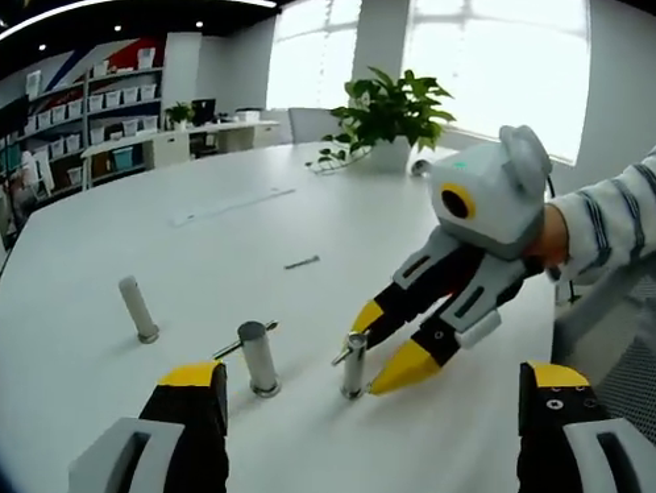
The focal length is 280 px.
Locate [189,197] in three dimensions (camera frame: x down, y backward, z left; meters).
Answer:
(-0.115, -0.603, 0.335)

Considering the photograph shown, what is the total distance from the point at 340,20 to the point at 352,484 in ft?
13.089

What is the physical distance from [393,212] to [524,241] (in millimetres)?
419

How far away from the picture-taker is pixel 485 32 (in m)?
1.686

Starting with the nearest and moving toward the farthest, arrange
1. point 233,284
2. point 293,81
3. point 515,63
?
point 233,284 → point 515,63 → point 293,81

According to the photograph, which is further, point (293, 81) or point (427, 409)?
point (293, 81)

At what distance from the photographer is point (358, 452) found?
15.6 centimetres

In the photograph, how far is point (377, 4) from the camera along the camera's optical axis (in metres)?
2.210

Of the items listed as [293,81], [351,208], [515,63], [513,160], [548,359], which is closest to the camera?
[513,160]

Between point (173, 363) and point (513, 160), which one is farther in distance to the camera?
point (173, 363)

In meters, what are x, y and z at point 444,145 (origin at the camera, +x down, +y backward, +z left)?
(-0.964, -2.362, -1.079)

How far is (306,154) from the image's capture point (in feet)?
3.625

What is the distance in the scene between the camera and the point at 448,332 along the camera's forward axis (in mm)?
162

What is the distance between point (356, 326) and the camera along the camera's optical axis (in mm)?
205

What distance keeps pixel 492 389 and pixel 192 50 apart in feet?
20.303

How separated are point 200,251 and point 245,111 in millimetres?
3917

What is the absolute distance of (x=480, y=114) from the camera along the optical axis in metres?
2.055

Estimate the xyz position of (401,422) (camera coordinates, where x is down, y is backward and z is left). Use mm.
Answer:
(134, -177, -51)

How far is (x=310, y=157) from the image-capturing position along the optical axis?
104.9 centimetres

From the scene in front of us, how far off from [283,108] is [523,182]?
4288mm

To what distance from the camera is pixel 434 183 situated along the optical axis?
6.92 inches

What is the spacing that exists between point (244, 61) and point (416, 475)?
571.8 cm
